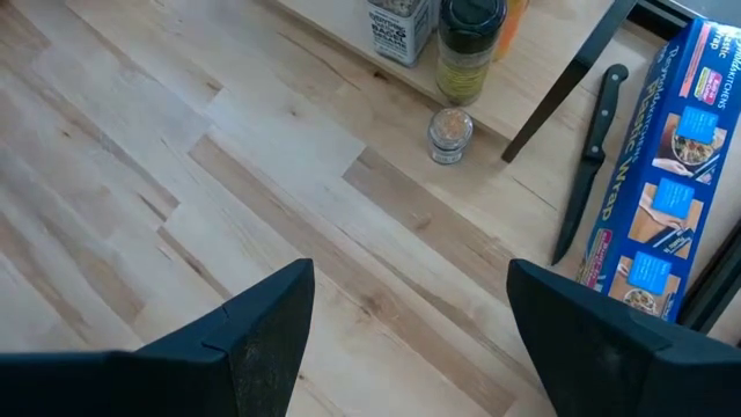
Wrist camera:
Let's figure out how wide the small jar at (452, 123) is. Tell me briefly.
Probably around 3.8 cm.
ok so the small jar at (452, 123) and the green-lidded jar at (471, 17), which one is further away from the camera in this shot
Tell me briefly.
Farther: the small jar
How far from the small jar at (452, 123) is the green-lidded jar at (471, 17)? Tell me briefly.
About 9.9 cm, straight-line.
